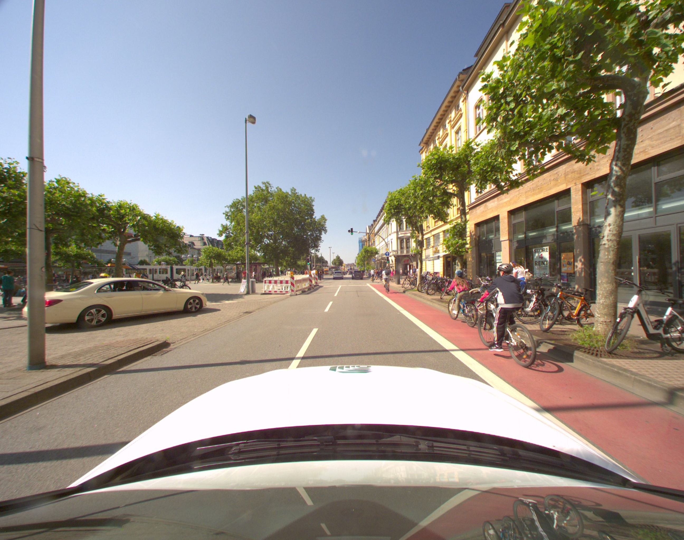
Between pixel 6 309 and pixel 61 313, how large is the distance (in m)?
7.51

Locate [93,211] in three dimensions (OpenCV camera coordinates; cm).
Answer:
(-1126, -249, 1139)

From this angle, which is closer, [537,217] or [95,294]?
[95,294]

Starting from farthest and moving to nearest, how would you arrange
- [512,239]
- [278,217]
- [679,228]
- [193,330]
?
[278,217]
[512,239]
[679,228]
[193,330]

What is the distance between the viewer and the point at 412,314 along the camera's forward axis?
8.61 m

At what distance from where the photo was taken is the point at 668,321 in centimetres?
432

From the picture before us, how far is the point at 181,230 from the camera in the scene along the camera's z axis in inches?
660

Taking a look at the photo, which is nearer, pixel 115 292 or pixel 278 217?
pixel 115 292

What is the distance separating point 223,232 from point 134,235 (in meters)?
30.2

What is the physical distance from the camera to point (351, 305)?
429 inches

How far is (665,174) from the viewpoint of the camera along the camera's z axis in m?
7.55

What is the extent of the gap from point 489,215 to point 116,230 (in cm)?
2278

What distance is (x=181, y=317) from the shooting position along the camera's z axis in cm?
930

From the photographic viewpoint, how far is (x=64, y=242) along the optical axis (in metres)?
17.5

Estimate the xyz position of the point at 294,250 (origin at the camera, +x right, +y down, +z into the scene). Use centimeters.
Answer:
(-932, -310, 4533)

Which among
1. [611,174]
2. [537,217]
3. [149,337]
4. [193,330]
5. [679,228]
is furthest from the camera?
[537,217]

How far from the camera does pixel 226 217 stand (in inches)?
1932

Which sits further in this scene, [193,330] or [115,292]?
[115,292]

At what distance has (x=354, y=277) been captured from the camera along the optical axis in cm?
4215

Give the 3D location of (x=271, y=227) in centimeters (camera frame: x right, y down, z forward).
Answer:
(-1262, -684, 4277)

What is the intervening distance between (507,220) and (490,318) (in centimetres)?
1233

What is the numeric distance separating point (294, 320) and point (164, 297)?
5225mm

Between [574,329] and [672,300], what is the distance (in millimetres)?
1390
